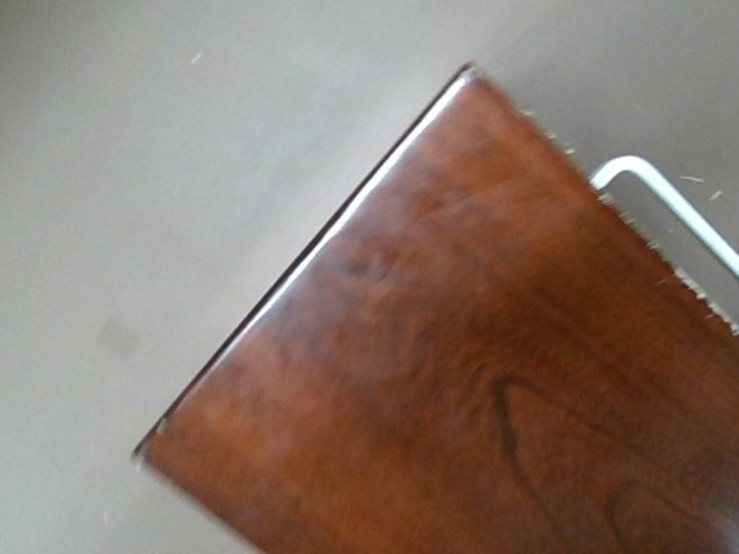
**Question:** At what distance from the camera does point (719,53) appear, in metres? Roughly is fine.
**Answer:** Maybe 0.48 metres.

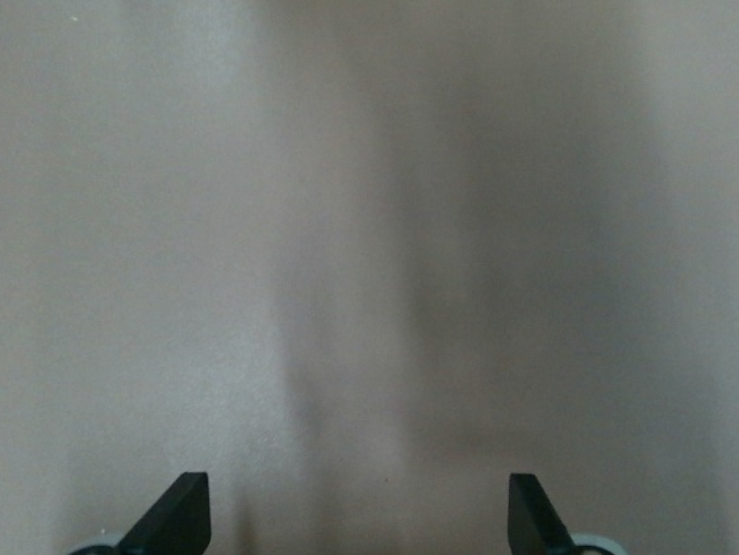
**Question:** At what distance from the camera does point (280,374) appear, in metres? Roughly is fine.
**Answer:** Maybe 0.27 metres.

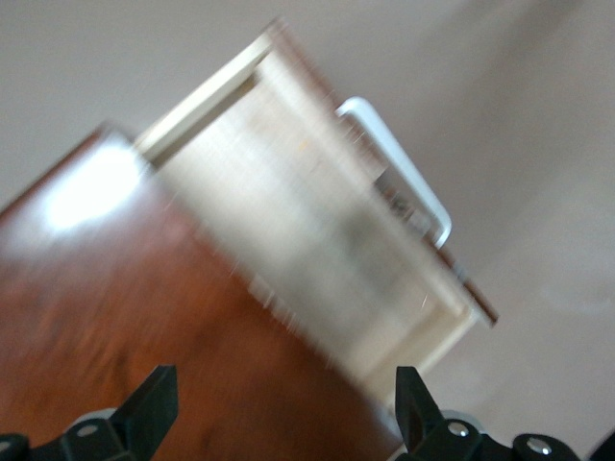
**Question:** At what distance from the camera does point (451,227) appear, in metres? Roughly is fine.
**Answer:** Maybe 0.53 metres.

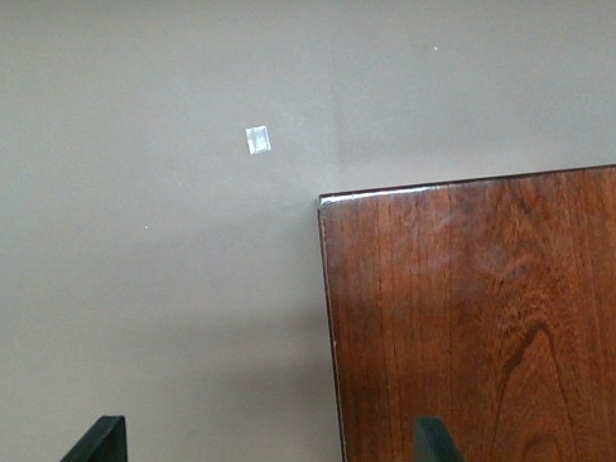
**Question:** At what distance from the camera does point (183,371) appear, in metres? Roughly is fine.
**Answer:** Maybe 0.58 metres.

